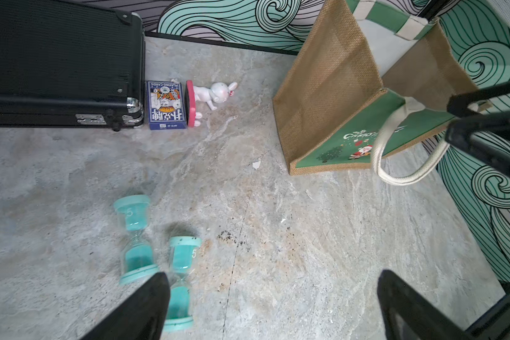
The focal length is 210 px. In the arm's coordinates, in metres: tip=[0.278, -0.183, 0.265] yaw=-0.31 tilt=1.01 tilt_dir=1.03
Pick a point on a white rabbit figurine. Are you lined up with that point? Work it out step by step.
White rabbit figurine: pixel (217, 93)
Going straight down, the gripper lands at: (211, 280)
Offset right in the image ≈ -0.034 m, after correcting for the viewing angle (in raw pixels, the point is right of the landing spot)
Offset up in the image ≈ 0.300 m
Image right, in the arm's axes = (cos(yaw), sin(yaw)) = (cos(-0.31), sin(-0.31)) = (0.952, -0.305)
Image up, in the arm's axes = (-sin(yaw), cos(yaw)) = (0.305, 0.952)
Move = offset right × image right + offset up × image up = -0.034 × (0.952, -0.305) + 0.300 × (0.305, 0.952) = (0.059, 0.296) m
Target = tip + move = (0.278, -0.183) + (0.059, 0.296) = (0.337, 0.113) m
Distance to move = √(0.059² + 0.296²) = 0.302 m
Lined up (within 0.02 m)? 0.302 ≥ 0.02, so no
